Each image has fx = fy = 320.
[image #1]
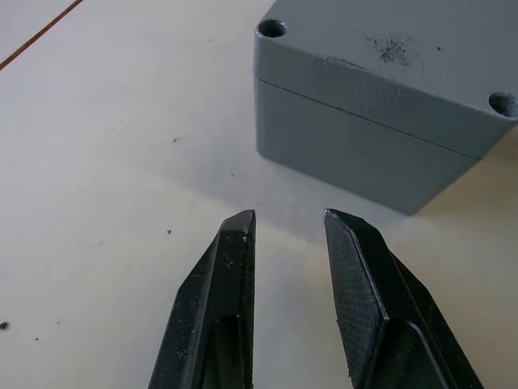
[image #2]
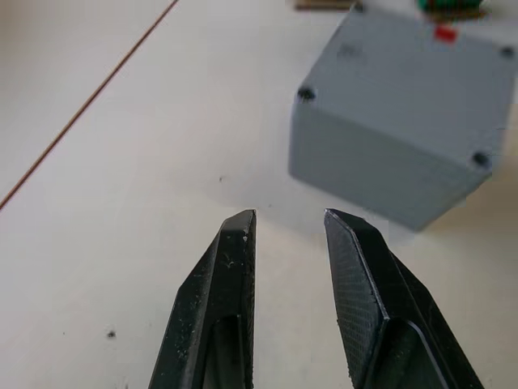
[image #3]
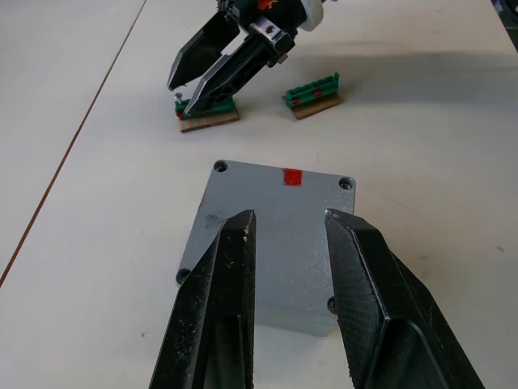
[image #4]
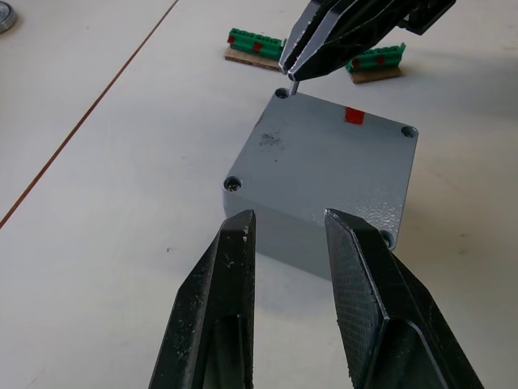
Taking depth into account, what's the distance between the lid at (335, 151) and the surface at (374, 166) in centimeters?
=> 2.0 centimetres
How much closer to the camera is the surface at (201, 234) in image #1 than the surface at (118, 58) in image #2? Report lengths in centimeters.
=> 9.6 centimetres
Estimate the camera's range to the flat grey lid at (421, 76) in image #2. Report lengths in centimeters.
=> 13.2 centimetres
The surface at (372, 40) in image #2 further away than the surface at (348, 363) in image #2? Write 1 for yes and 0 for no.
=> 1
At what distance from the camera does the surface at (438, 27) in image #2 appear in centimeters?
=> 14.5 centimetres
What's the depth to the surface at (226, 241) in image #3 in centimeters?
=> 7.4 centimetres
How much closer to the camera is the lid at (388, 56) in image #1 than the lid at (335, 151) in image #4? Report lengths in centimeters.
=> 6.6 centimetres
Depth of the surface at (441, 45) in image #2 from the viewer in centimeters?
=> 14.0 centimetres
